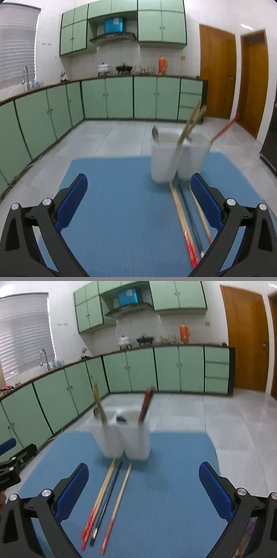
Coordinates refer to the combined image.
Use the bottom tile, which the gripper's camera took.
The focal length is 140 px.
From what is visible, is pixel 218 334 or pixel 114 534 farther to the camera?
pixel 218 334

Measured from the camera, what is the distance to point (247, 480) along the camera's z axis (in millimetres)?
649

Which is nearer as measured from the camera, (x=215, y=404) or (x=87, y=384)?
(x=215, y=404)

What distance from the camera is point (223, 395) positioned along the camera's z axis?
1.826m

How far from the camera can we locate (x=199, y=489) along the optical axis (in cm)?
24.7

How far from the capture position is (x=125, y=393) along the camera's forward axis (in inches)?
96.58

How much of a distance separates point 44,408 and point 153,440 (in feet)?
4.800

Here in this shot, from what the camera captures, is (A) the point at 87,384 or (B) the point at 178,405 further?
(A) the point at 87,384

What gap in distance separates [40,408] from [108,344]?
6.630 ft

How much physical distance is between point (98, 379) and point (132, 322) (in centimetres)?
131.2

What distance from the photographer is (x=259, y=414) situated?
1252mm

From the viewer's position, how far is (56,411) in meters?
1.490

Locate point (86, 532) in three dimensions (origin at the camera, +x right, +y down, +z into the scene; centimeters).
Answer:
(-10.6, 22.0, 18.8)

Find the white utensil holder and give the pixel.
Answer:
(125, 437)

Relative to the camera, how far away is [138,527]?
19.9 centimetres

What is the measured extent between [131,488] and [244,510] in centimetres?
27.4

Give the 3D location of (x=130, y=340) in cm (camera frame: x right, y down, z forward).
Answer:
(-17.2, -155.2, 237.7)

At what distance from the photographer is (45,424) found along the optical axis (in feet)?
4.441
